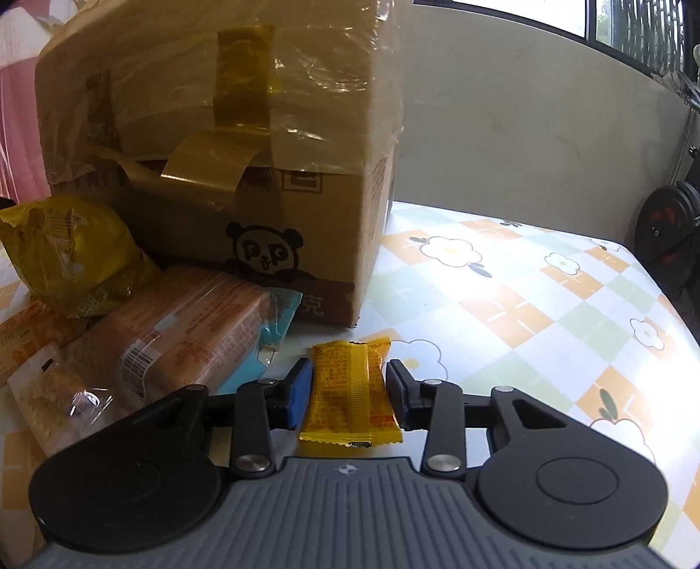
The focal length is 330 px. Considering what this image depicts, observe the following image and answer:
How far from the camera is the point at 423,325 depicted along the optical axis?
20.7 centimetres

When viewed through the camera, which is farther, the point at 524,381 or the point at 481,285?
the point at 481,285

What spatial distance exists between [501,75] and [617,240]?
1.009 metres

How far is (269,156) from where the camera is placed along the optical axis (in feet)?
0.467

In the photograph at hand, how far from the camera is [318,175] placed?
0.479 feet

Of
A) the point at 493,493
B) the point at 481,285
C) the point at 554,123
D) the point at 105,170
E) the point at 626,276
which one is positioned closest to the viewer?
the point at 493,493

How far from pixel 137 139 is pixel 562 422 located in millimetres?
230

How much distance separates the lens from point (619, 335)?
19.5 cm

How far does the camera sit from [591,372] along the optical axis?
0.551 feet

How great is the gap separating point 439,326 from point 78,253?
21.1 centimetres

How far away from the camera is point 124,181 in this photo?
168 millimetres

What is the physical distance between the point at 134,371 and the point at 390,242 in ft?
0.772

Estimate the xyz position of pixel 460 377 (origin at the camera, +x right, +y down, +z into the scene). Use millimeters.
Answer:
(64, 49, 172)

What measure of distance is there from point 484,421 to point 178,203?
18.9 cm

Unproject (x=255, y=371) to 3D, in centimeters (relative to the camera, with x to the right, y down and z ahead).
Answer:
(-4.8, 4.1, 16.0)

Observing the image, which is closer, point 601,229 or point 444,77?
point 444,77

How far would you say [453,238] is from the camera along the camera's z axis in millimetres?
309

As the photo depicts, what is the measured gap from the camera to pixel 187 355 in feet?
0.409

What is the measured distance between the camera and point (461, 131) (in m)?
1.185

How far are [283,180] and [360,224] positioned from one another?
0.143ft

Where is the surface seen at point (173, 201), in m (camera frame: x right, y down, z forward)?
(-0.104, -0.053, 0.171)

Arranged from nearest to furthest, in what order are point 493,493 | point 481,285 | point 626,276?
point 493,493, point 481,285, point 626,276
